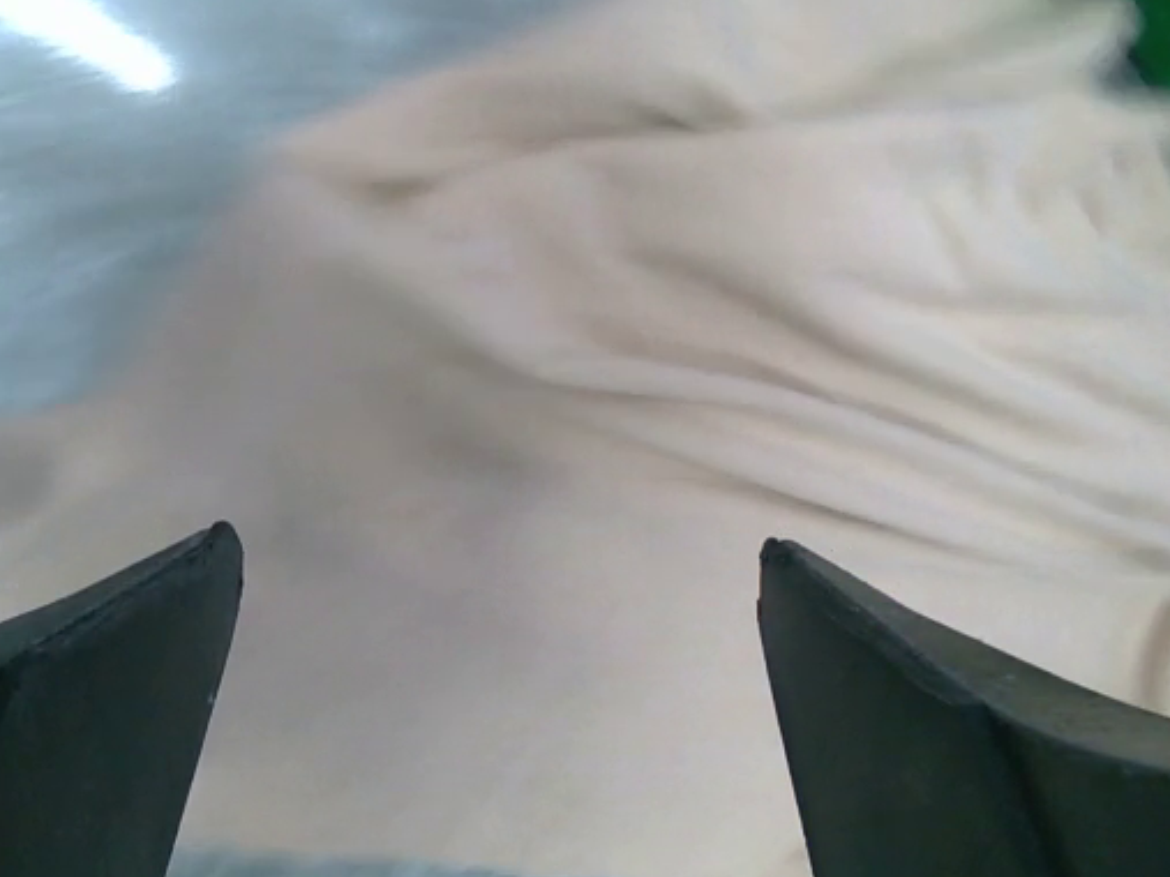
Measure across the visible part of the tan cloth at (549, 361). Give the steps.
Physical size ≈ 26.3 cm
Opposite edges: (516, 869), (573, 10)
Size in pixels = √((573 − 516)² + (869 − 10)²) = 861 px
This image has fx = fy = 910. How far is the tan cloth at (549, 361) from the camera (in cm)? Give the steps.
Distance from the camera = focal length × physical size / size in pixels = 910 × 26.3 / 861 = 27.8 cm
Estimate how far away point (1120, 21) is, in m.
0.30
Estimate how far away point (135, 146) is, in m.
0.20
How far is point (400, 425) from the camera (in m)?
0.24
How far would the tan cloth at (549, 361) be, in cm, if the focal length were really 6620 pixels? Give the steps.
Distance from the camera = focal length × physical size / size in pixels = 6620 × 26.3 / 861 = 202.2 cm
